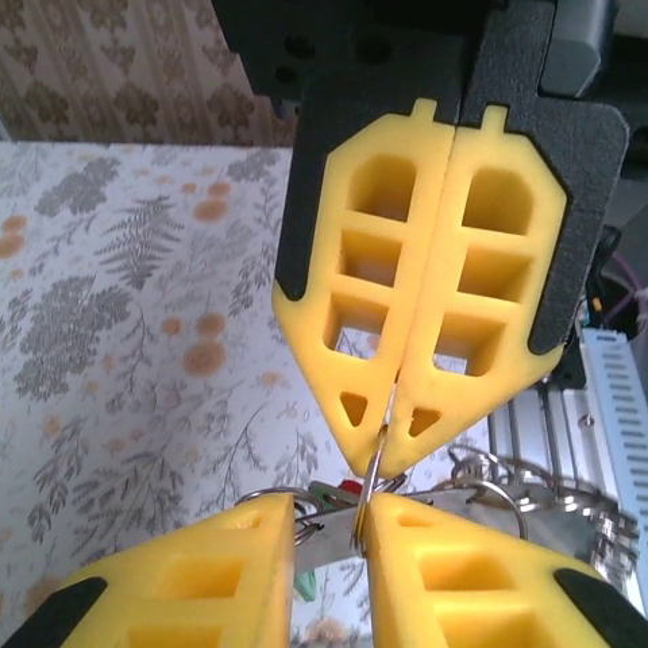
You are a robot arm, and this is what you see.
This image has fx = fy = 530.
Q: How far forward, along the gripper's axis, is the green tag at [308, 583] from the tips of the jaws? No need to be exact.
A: about 18 centimeters
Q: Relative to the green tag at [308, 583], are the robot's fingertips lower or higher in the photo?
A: higher
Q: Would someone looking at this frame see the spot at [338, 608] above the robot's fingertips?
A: no
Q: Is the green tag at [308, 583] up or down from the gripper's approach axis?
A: down
